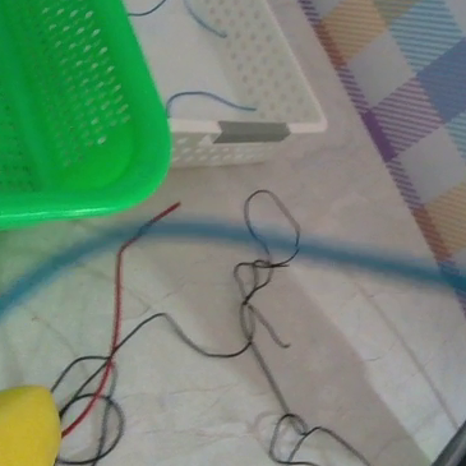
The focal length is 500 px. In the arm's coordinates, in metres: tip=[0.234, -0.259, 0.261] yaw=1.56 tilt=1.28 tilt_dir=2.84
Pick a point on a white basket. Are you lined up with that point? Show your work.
White basket: pixel (272, 106)
Spot straight below the gripper: below the image
Offset right in the image: about 0.125 m
Offset up in the image: about 0.386 m
Image right, in the arm's axes = (cos(yaw), sin(yaw)) = (cos(1.56), sin(1.56)) = (0.011, 1.000)
Image up, in the arm's axes = (-sin(yaw), cos(yaw)) = (-1.000, 0.011)
Move = offset right * image right + offset up * image up = 0.125 * (0.011, 1.000) + 0.386 * (-1.000, 0.011) = (-0.385, 0.129) m
New position = tip + move = (0.234, -0.259) + (-0.385, 0.129) = (-0.151, -0.130) m
Distance to move = sqrt((-0.385)^2 + 0.129^2) = 0.406 m
Lined up (within 0.02 m)? 0.406 >= 0.02, so no
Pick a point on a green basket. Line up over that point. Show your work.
Green basket: pixel (30, 170)
Spot straight below the gripper: below the image
Offset right in the image: about -0.040 m
Offset up in the image: about 0.211 m
Image right, in the arm's axes = (cos(yaw), sin(yaw)) = (cos(1.56), sin(1.56)) = (0.011, 1.000)
Image up, in the arm's axes = (-sin(yaw), cos(yaw)) = (-1.000, 0.011)
Move = offset right * image right + offset up * image up = -0.040 * (0.011, 1.000) + 0.211 * (-1.000, 0.011) = (-0.211, -0.038) m
New position = tip + move = (0.234, -0.259) + (-0.211, -0.038) = (0.023, -0.297) m
Distance to move = sqrt((-0.211)^2 + (-0.038)^2) = 0.214 m
Lined up already (within 0.02 m)? 0.214 >= 0.02, so no
